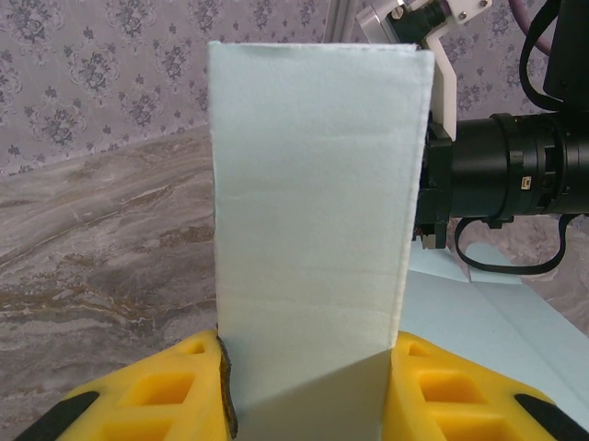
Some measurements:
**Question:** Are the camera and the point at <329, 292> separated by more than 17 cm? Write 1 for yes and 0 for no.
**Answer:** 0

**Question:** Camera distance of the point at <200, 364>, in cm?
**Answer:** 7.2 cm

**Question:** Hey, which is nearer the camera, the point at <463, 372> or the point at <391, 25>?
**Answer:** the point at <463, 372>

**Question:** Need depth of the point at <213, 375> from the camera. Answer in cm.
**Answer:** 6.8 cm

